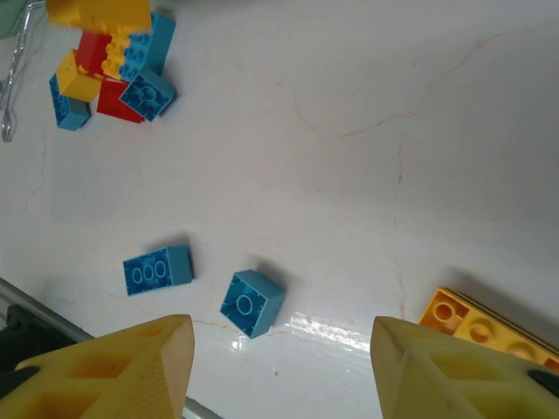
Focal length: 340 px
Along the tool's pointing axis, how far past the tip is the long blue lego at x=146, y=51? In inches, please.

10.0 inches.

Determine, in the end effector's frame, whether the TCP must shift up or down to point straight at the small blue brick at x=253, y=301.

Down.

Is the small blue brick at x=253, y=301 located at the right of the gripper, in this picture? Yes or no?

No.

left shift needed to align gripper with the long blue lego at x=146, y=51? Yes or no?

Yes.

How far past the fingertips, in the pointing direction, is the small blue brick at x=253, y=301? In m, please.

0.102 metres.

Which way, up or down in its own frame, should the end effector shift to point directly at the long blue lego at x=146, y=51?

Up.

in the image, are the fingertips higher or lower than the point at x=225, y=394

Higher.

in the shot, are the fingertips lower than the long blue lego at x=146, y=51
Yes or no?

Yes.

